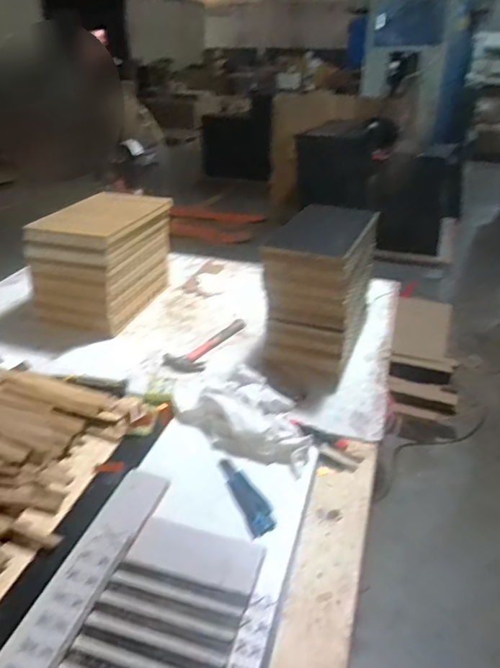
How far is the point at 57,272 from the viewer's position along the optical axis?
1228 mm

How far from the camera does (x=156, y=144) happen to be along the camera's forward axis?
201.5 centimetres

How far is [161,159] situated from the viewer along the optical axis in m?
2.098

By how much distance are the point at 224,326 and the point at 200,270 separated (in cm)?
35.9

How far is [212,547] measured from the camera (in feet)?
2.373

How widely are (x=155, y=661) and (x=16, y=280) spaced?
1.271 meters

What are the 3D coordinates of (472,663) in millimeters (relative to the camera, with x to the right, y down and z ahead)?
(630, 932, 1428)

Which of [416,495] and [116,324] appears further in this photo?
[416,495]

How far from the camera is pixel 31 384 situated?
1044 millimetres

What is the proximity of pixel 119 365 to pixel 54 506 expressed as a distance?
0.459 meters

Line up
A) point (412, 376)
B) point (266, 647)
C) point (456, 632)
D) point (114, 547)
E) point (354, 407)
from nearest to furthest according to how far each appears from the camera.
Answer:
point (266, 647) → point (114, 547) → point (354, 407) → point (456, 632) → point (412, 376)

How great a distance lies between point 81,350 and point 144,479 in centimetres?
50.1

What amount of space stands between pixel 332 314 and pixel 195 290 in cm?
60.2

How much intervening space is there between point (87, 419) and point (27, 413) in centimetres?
11.5

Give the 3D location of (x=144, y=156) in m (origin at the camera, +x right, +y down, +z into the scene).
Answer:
(-0.432, -0.727, 2.063)

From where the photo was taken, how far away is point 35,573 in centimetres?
75.4

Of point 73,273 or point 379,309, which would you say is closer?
point 73,273

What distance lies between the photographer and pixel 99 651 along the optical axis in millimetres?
609

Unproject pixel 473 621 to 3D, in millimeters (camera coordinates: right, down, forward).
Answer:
(695, 892, 1566)

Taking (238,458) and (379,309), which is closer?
(238,458)

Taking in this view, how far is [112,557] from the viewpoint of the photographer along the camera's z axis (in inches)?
27.83

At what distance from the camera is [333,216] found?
45.58 inches

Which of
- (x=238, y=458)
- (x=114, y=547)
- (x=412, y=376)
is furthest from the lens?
(x=412, y=376)
